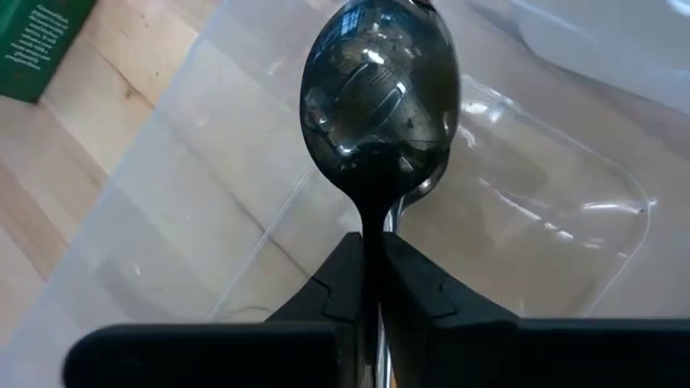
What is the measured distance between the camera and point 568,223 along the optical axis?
0.428 feet

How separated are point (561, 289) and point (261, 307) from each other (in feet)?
0.403

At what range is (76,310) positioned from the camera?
186 millimetres

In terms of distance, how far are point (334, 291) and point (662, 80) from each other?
14.3 cm

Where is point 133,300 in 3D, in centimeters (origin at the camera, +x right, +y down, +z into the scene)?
(-10.7, 5.5, 17.7)

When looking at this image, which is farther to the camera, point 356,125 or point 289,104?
point 289,104

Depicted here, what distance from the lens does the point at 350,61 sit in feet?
0.302

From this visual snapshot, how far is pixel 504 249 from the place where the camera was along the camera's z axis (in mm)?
135

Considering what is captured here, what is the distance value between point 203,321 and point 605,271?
17.0 cm

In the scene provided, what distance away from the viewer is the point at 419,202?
0.477ft

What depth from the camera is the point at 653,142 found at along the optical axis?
0.125 meters

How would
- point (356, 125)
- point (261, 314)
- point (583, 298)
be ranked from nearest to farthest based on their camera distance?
point (356, 125) → point (583, 298) → point (261, 314)

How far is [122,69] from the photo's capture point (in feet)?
0.627

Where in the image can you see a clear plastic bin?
(539,231)

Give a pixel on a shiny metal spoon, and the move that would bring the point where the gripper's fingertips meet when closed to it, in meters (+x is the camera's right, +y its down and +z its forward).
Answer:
(380, 91), offset (-0.001, -0.045, -0.018)

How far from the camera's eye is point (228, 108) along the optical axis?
0.564 feet

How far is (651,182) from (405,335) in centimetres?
11.2

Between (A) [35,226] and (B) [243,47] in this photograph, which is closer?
(B) [243,47]

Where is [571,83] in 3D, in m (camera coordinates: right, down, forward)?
(0.088, -0.042, 0.134)
